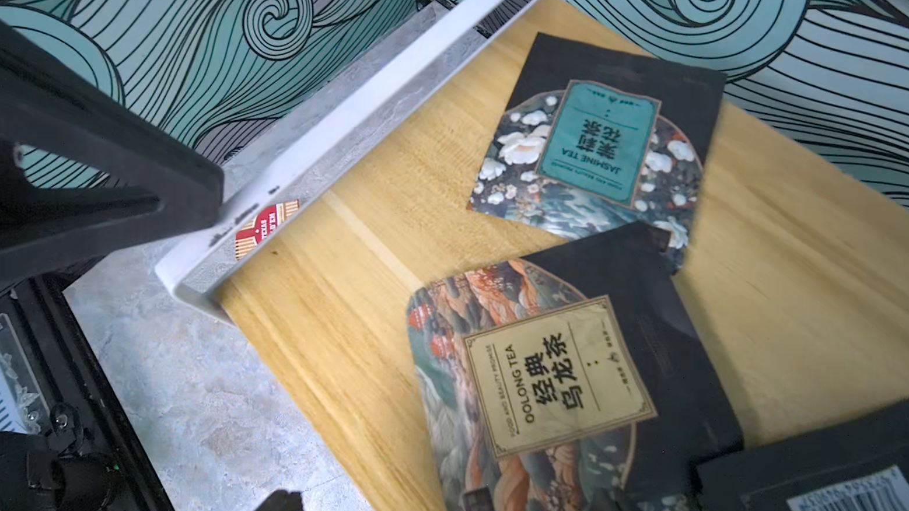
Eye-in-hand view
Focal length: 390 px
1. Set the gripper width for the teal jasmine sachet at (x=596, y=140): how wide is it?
8.1 cm.
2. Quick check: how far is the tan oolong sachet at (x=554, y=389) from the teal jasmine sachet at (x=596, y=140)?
9.4 cm.
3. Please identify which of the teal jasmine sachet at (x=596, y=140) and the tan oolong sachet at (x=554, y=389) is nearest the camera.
The tan oolong sachet.
